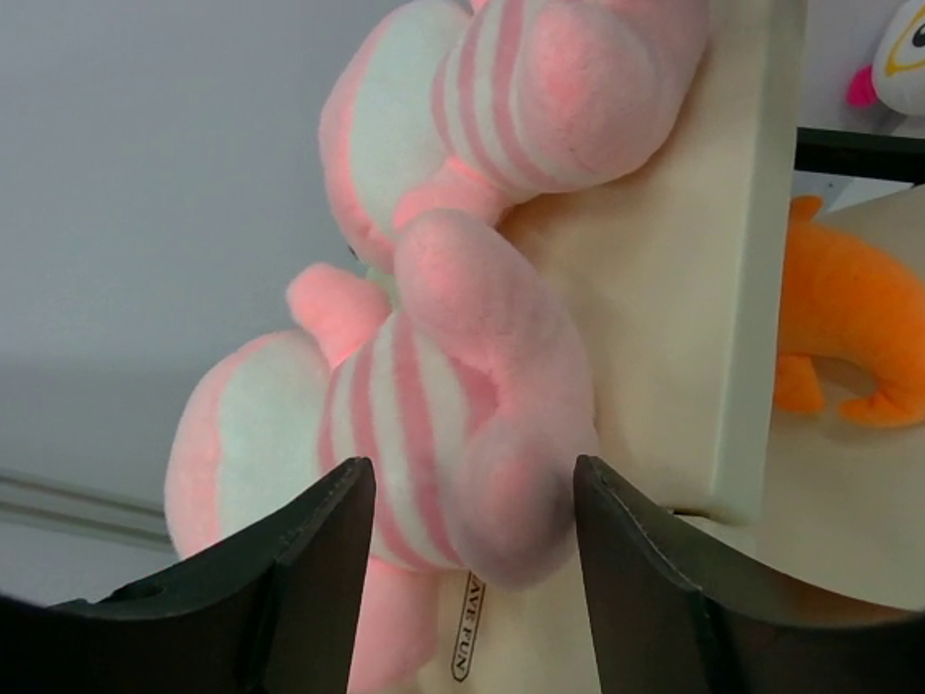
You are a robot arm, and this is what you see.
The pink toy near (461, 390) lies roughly 1.2 in from the fingertips.
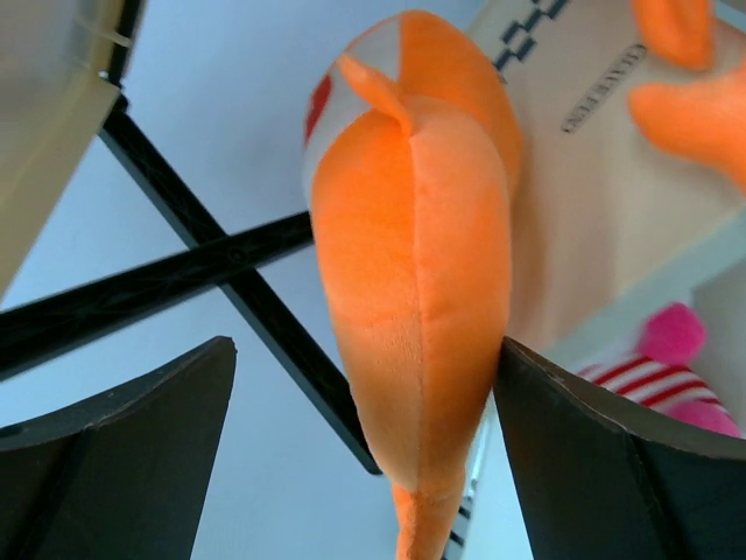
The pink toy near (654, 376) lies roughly 8.7 in from the fingertips.
